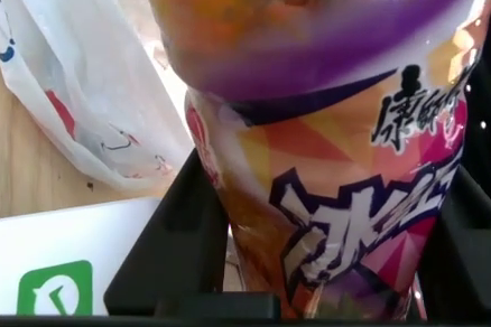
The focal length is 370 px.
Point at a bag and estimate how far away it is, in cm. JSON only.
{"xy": [81, 76], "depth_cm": 13.8}
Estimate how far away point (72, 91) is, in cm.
13.7
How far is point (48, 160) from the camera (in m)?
0.15
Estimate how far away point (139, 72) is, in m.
0.17
